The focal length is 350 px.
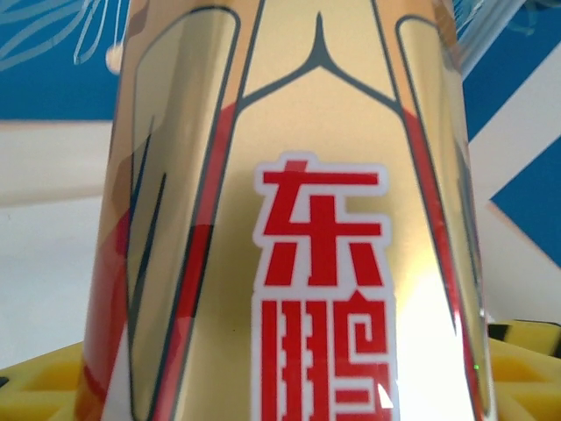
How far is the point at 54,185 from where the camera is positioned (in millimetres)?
477

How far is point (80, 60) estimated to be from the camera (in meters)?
0.375

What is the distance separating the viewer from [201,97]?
61 mm

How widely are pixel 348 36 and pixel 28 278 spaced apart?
0.475 metres

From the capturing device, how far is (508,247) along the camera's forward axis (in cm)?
67.1

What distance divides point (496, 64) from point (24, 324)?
0.843 metres

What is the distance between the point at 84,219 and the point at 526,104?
762mm

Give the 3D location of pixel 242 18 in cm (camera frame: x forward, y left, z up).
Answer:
(6.4, 0.7, 3.6)

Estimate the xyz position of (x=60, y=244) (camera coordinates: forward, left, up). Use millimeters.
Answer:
(445, 287, -45)

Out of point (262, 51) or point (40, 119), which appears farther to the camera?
point (40, 119)

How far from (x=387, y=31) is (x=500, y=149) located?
2.383 ft

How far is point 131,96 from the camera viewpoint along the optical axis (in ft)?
0.221

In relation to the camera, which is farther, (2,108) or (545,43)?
(545,43)

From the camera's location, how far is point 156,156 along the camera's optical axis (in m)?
0.060

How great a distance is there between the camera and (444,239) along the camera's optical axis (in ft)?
0.191

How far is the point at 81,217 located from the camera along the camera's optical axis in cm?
48.2

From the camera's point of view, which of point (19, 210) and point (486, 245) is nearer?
point (19, 210)

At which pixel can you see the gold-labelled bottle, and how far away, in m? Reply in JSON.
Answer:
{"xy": [298, 211], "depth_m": 0.057}
